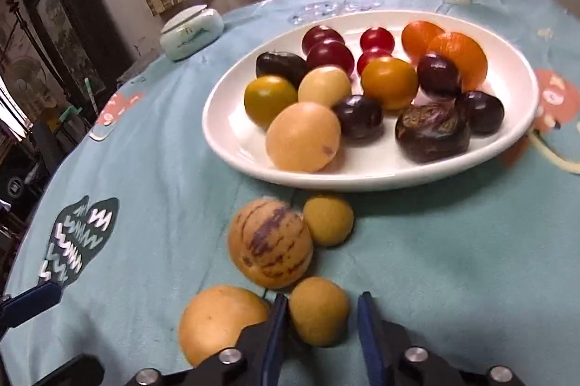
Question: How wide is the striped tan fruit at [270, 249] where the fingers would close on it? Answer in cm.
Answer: Around 4.0 centimetres, I'd say.

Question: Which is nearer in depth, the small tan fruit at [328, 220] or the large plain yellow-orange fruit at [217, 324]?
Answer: It's the large plain yellow-orange fruit.

